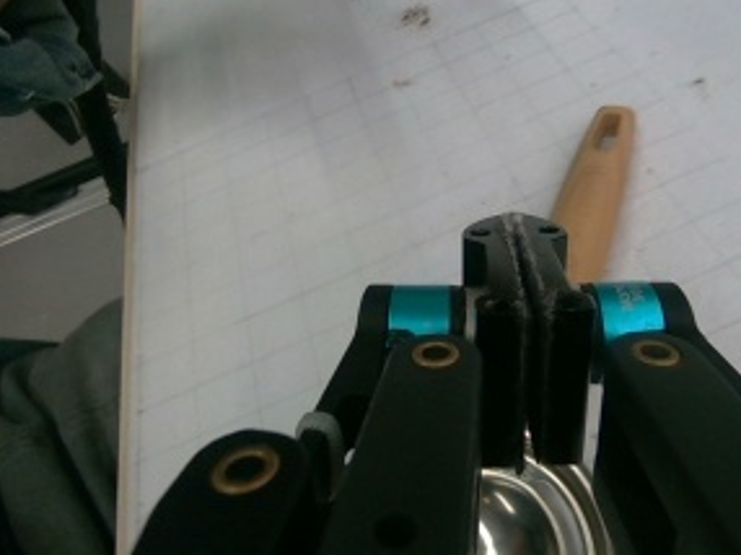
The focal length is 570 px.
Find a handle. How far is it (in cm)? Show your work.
Position in the image: (594, 188)
Edge pixels: (562, 184), (624, 201)
Apparent size = sqrt((624 - 562)^2 + (201 - 184)^2) = 64 px
Real size: about 2.2 cm
Distance = focal length * real size / apparent size = 570 * 2.2 / 64 = 19.6 cm
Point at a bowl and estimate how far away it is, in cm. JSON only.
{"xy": [540, 519], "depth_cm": 14.7}
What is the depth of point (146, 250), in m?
0.257
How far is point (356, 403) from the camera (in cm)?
6.4
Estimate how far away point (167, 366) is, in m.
0.217
